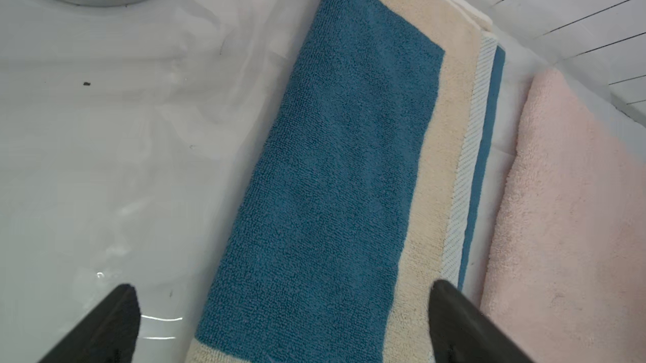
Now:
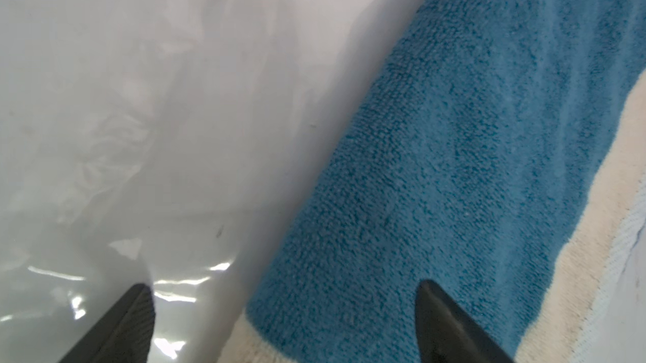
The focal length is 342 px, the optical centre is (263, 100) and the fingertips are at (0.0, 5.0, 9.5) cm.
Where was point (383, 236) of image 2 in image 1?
[259, 273]
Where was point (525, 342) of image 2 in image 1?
[389, 324]
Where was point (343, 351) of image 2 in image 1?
[247, 342]
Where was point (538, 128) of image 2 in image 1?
[348, 188]
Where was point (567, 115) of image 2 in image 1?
[370, 174]
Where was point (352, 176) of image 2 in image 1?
[235, 245]
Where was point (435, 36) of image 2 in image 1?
[267, 159]
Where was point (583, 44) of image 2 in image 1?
[368, 132]
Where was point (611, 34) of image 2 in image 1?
[386, 121]
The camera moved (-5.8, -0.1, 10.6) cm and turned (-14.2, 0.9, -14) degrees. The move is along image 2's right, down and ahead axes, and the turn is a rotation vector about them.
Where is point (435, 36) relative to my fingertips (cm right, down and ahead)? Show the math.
In image 1: (267, 159)
Lens distortion: small
Without the rotation = (267, 159) rotated by (14.2, -0.9, 14) degrees = (258, 73)
Disparity in x = 258 - 435 = -177 px
Pixels from centre = 258 - 263 = -5 px
Depth = (focal length × move right - pixels from centre × move ahead) / disparity = (342 × (-5.8) - (-5) × 10.6) / (-177) = (-1983.6 - (-53)) / (-177) = -1930.6 / (-177) = 10.9 cm
Right of the camera = (x - centre x) × depth / focal length = (435 - 263) × 10.9 / 342 = 5.5 cm
Down from the camera = (y - centre y) × depth / focal length = (36 - 100) × 10.9 / 342 = -2.0 cm
Offset = (right, down, depth) - fingertips = (5.5, -2.0, 10.9) - (0.0, 5.0, 9.5) = (5.5, -7.0, 1.4) cm
Would the fingertips close on that exact spot? no
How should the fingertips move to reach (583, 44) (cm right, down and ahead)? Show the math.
In image 1: (368, 132)
Lens distortion: small
Without the rotation = (368, 132) rotated by (14.2, -0.9, 14) degrees = (362, 71)
Disparity in x = 362 - 583 = -221 px
Pixels from centre = 362 - 263 = 99 px
Depth = (focal length × move right - pixels from centre × move ahead) / disparity = (342 × (-5.8) - 99 × 10.6) / (-221) = (-1983.6 - 1049.4) / (-221) = -3033 / (-221) = 13.7 cm
Right of the camera = (x - centre x) × depth / focal length = (583 - 263) × 13.7 / 342 = 12.8 cm
Down from the camera = (y - centre y) × depth / focal length = (44 - 100) × 13.7 / 342 = -2.2 cm
Offset = (right, down, depth) - fingertips = (12.8, -2.2, 13.7) - (0.0, 5.0, 9.5) = (12.8, -7.2, 4.2) cm
Would the fingertips close on that exact spot? no
